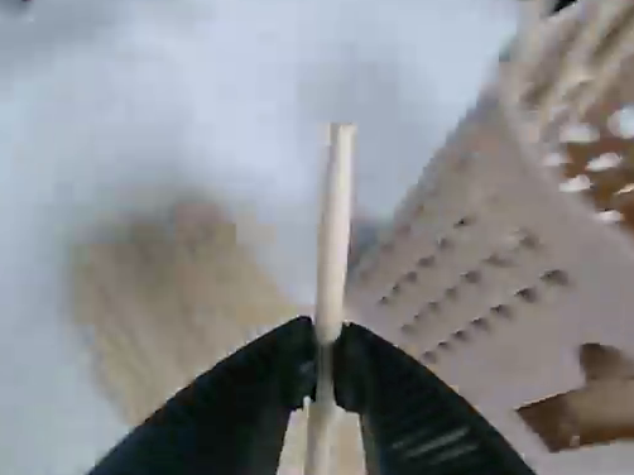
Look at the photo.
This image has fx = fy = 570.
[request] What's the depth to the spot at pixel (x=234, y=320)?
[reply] 26.1cm
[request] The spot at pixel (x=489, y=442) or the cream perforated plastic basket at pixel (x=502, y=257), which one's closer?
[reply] the spot at pixel (x=489, y=442)
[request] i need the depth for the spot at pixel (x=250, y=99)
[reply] 30.6cm
